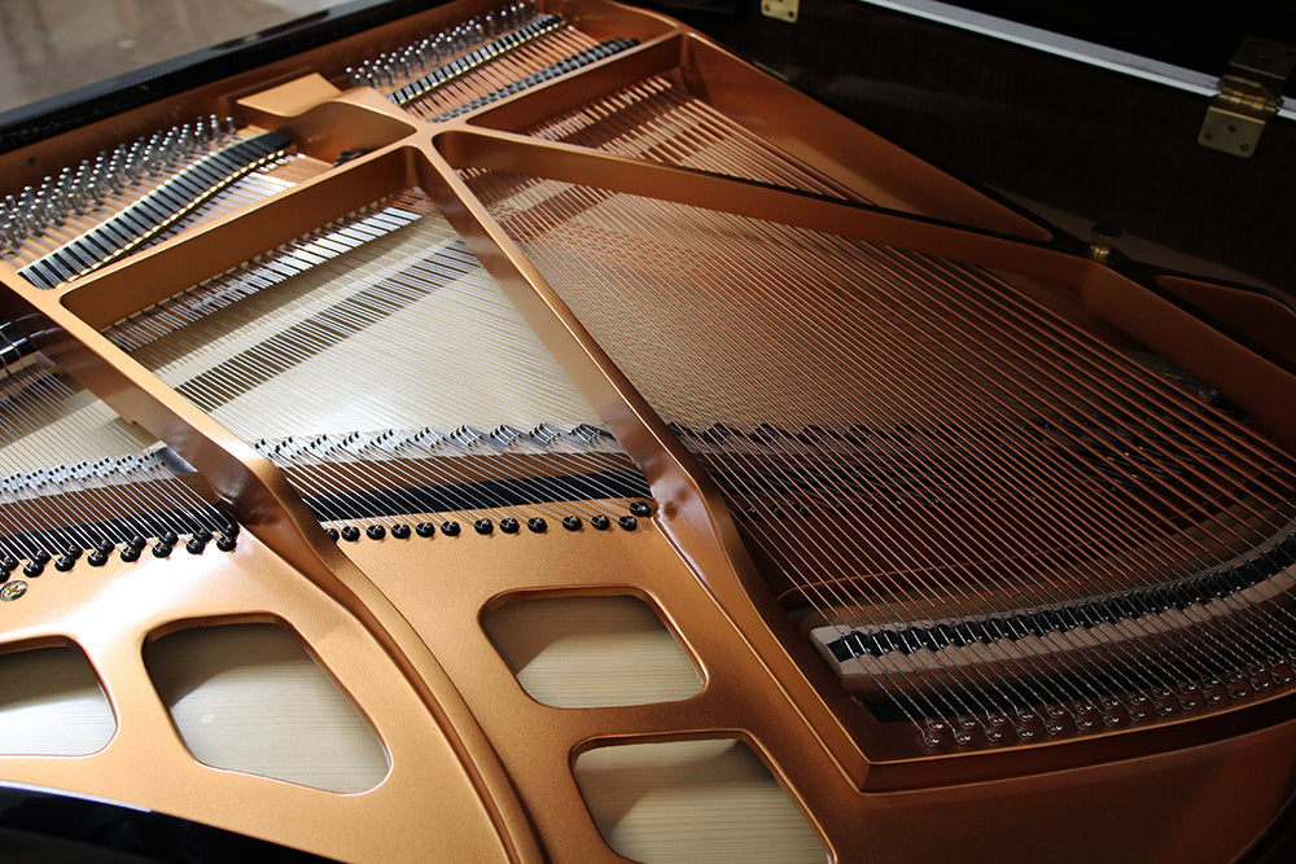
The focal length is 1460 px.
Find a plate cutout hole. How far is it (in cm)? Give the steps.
Location: (263, 707)
Edges: (149, 645), (385, 775)
Size in the image = √((385 − 149)² + (775 − 645)²) = 269 px
True size ≈ 20.0 cm
Distance from the camera = focal length × true size ÷ size in the image = 1460 × 20.0 ÷ 269 = 108.6 cm
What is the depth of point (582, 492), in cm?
123.0
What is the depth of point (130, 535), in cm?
116.9
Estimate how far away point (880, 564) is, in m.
1.179
